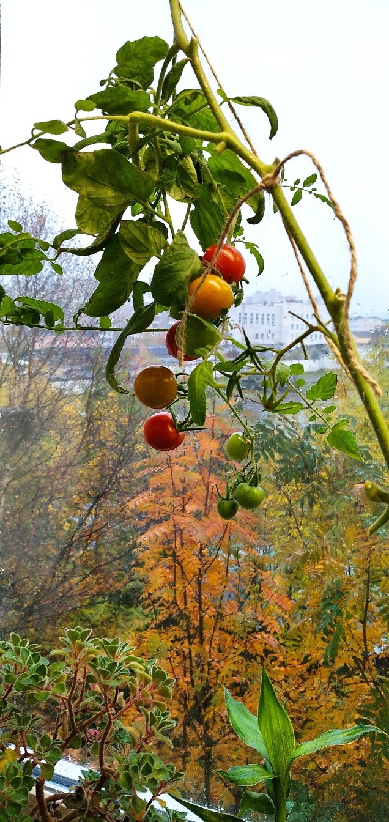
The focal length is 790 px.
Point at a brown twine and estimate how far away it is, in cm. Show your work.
Position in the image: (351, 274)
Edge pixels: (309, 151), (378, 396)
Size in pixels = √((378 − 309)² + (396 − 151)²) = 255 px
True size ≈ 15.6 cm
Depth = focal length × true size ÷ size in pixels = 790 × 15.6 ÷ 255 = 48.3 cm
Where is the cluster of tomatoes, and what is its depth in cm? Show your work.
Position in the image: (166, 382)
Edge pixels: (210, 246), (221, 515)
Size in pixels = √((221 − 210)² + (515 − 246)²) = 269 px
True size ≈ 22.0 cm
Depth = focal length × true size ÷ size in pixels = 790 × 22.0 ÷ 269 = 64.6 cm
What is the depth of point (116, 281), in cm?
62.5
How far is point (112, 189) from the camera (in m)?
0.564
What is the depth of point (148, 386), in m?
0.642
